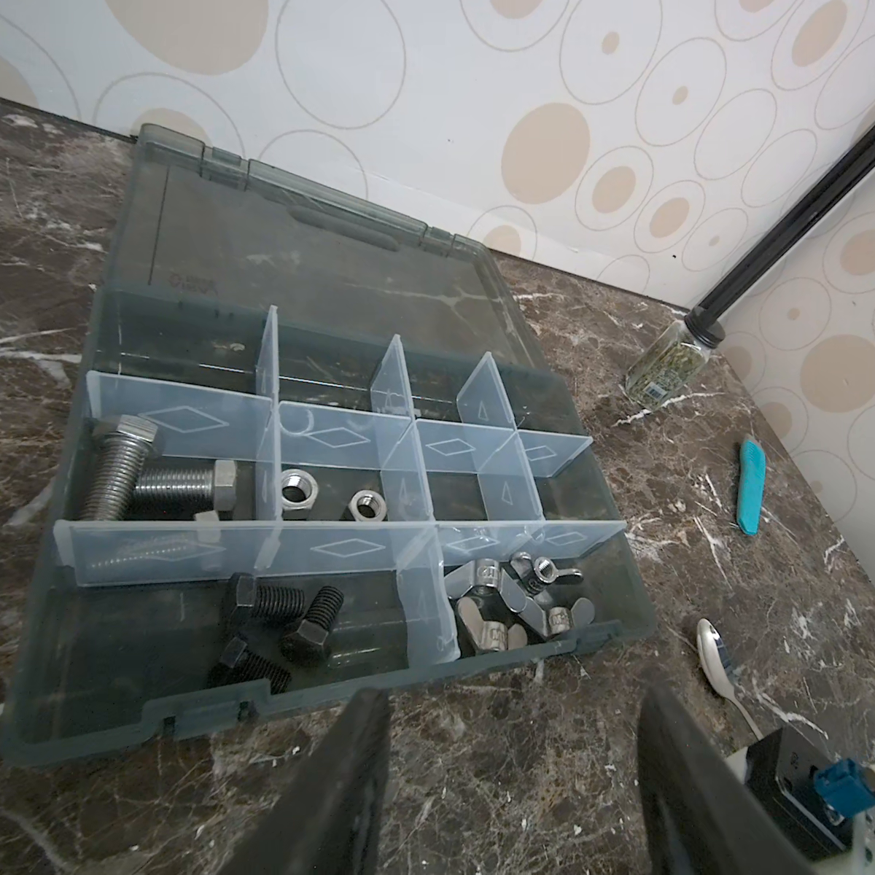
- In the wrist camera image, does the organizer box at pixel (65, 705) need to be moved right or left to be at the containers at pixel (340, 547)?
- right
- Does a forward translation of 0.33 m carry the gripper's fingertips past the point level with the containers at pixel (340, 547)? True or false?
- true
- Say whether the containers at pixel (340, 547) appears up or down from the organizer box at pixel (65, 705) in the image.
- up
